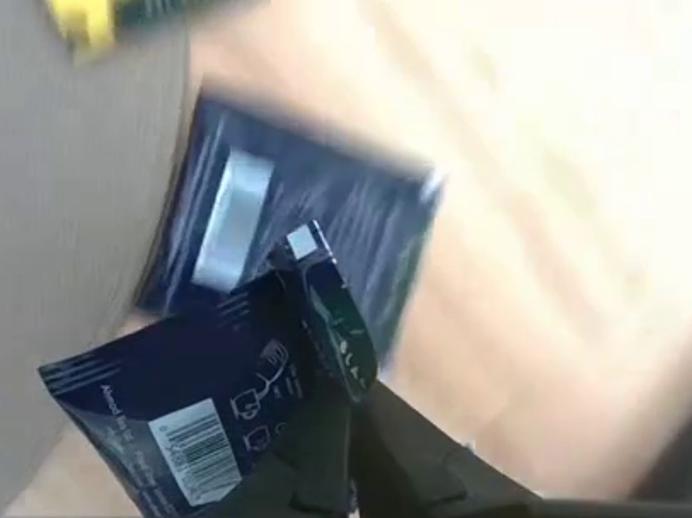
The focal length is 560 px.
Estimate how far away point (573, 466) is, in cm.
20.4
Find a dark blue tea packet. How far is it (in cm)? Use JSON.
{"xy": [183, 394], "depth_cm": 10.3}
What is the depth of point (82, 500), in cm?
15.2
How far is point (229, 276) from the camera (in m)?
0.156
